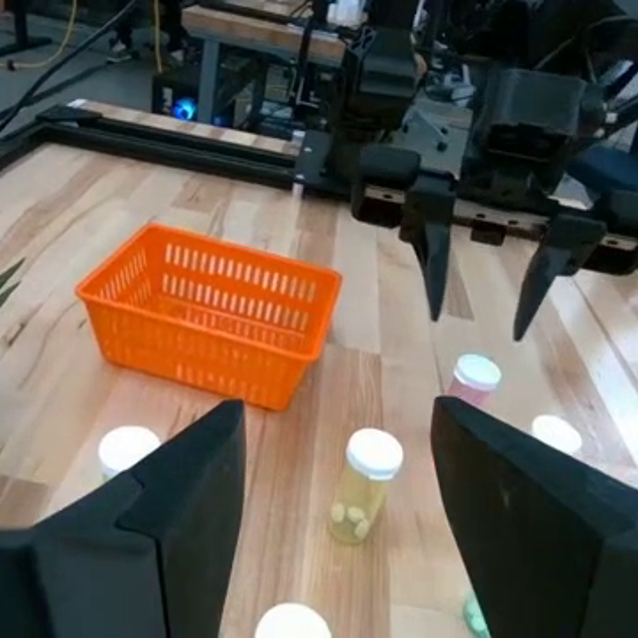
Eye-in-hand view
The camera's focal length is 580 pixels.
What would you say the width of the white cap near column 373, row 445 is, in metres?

Around 0.027 m

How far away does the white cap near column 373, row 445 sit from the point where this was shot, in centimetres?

Around 27.3 cm

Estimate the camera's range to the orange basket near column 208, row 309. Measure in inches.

Around 17.5 in

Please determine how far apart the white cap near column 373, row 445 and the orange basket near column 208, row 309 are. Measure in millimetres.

Around 212 mm

